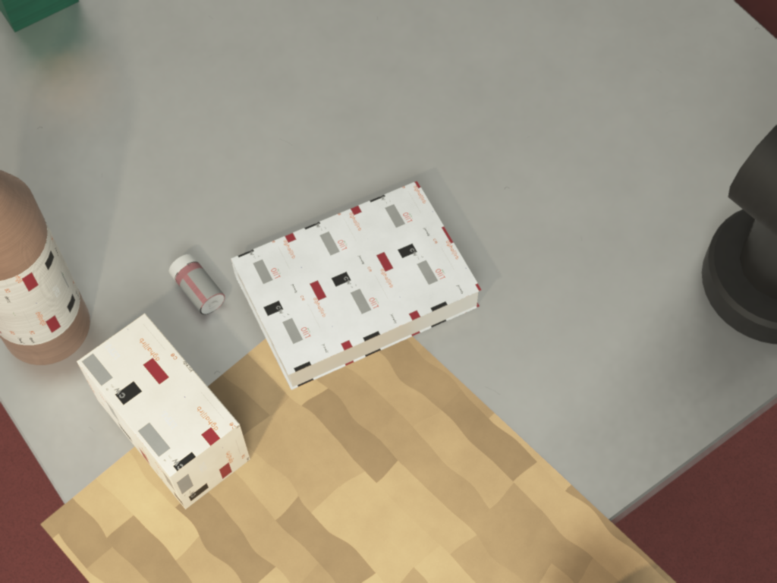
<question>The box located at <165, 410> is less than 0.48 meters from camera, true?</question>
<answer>Nope.</answer>
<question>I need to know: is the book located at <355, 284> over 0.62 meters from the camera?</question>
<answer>Yep.</answer>
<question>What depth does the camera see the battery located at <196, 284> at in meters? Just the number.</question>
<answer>1.091</answer>
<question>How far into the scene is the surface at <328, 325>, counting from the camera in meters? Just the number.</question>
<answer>1.064</answer>
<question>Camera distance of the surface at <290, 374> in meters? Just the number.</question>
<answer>1.048</answer>
